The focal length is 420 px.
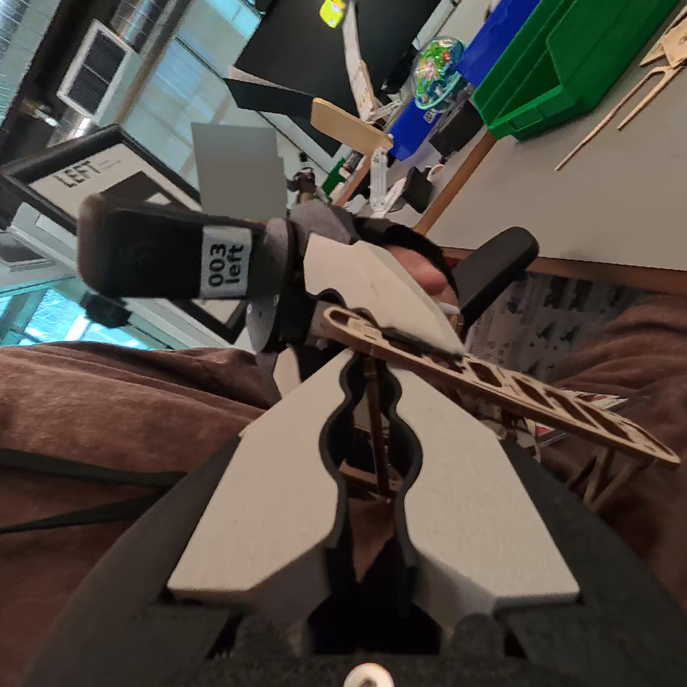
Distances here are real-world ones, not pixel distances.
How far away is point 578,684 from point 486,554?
0.86 inches

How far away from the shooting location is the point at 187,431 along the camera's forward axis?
278 mm

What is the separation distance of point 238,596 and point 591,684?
0.050m

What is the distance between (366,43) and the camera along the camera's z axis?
3658 millimetres

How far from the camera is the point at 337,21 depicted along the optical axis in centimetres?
361.3

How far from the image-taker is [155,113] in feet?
16.474

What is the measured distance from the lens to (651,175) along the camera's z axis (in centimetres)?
36.1

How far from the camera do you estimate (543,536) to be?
0.066m

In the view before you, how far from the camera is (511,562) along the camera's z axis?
0.062 metres

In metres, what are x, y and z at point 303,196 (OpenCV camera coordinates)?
(-0.176, -0.675, 2.171)

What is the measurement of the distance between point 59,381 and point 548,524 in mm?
345

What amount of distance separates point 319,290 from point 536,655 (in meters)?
0.155

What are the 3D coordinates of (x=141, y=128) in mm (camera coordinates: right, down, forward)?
(-2097, -2184, 5030)

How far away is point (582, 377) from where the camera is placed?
0.941 ft

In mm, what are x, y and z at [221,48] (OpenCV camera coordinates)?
(-1218, -2952, 4966)

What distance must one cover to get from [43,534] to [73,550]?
0.019 meters

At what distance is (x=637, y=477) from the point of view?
0.154 m
